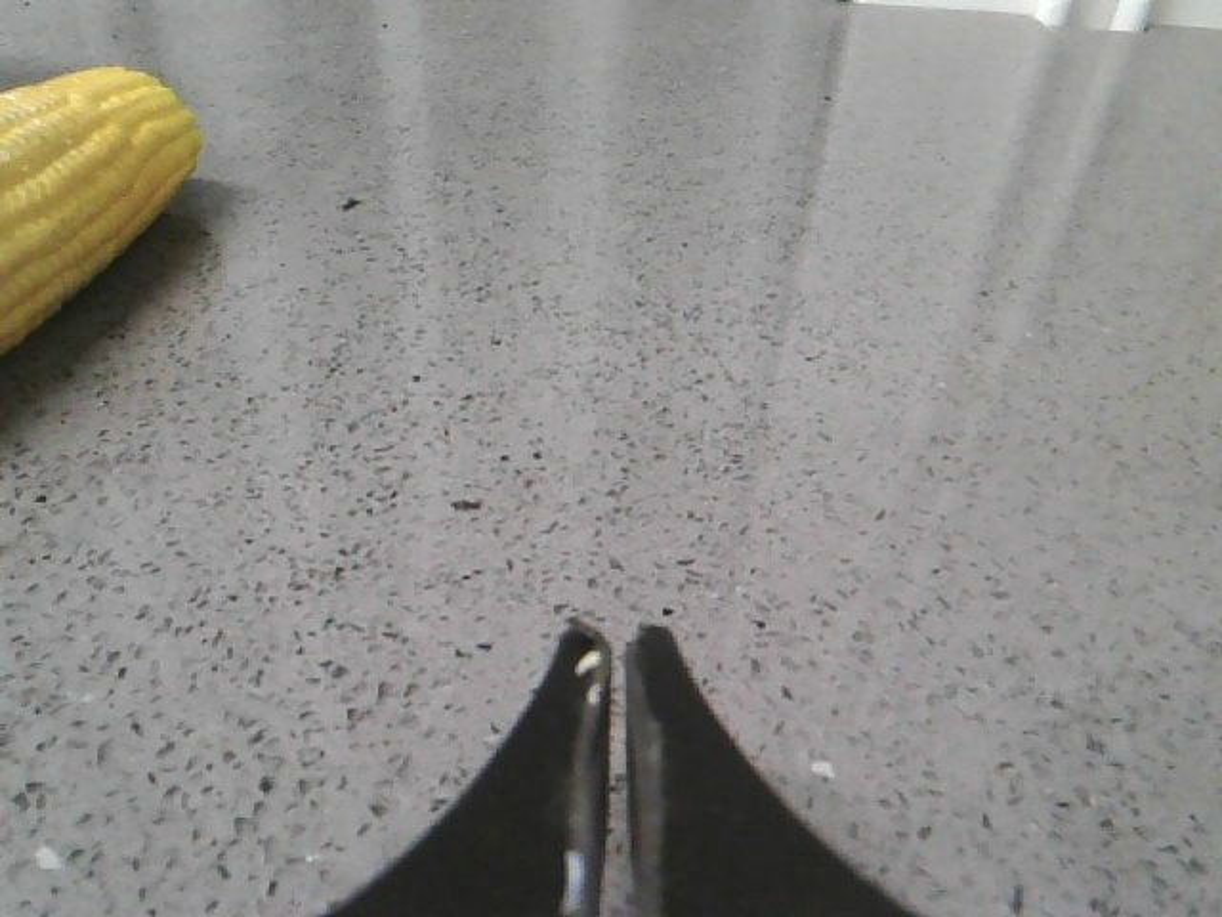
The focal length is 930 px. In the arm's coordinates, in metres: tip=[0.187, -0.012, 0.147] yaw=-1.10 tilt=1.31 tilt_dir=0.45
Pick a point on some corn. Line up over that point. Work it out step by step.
Corn: at (100, 144)
Where the gripper would land: (607, 865)
Offset right in the picture ~ -0.134 m
Offset up in the picture ~ 0.169 m
Picture right, in the arm's axes = (cos(yaw), sin(yaw)) = (cos(-1.10), sin(-1.10)) = (0.454, -0.891)
Picture up, in the arm's axes = (-sin(yaw), cos(yaw)) = (0.891, 0.454)
Move = offset right * picture right + offset up * picture up = -0.134 * (0.454, -0.891) + 0.169 * (0.891, 0.454) = (0.090, 0.196) m
Goal = tip + move = (0.187, -0.012) + (0.090, 0.196) = (0.277, 0.184) m
Length of the move = sqrt(0.090**2 + 0.196**2) = 0.216 m
Lined up before moving (within 0.02 m)? 0.216 >= 0.02, so no
